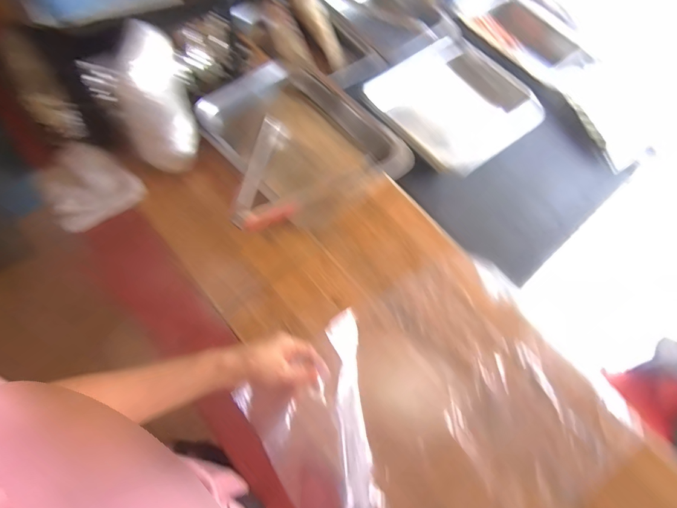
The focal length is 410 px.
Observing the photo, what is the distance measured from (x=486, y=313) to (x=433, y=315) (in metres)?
0.09

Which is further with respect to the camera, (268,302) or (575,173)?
(575,173)

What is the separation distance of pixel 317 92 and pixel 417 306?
49.2cm

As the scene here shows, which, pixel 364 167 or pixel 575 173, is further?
pixel 575 173

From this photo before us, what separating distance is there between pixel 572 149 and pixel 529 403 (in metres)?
0.64

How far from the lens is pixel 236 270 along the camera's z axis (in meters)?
0.65

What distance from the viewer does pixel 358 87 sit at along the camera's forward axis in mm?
962

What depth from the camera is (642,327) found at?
1570mm

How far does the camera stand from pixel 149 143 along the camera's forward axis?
654 millimetres

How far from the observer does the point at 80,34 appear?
0.56 m

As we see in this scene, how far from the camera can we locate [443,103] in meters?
1.00

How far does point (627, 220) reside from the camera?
1.69 metres

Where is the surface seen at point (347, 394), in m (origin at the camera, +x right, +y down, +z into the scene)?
(0.012, 0.189, 0.552)

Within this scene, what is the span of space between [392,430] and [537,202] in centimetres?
63.3

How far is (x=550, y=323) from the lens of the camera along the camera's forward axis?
1717 mm

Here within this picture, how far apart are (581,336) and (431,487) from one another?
54.67 inches

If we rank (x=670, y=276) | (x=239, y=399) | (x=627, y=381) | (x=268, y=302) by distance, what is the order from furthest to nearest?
1. (x=670, y=276)
2. (x=627, y=381)
3. (x=268, y=302)
4. (x=239, y=399)

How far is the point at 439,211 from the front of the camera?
3.335 feet

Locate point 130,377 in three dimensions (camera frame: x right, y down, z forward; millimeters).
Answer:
(-219, 131, 434)

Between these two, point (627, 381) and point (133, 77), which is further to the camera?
point (627, 381)

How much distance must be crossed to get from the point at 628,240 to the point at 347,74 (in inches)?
55.50

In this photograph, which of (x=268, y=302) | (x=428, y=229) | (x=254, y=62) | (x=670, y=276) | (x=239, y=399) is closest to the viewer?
(x=239, y=399)

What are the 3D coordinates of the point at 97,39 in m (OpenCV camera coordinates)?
(-0.336, -0.300, 0.574)
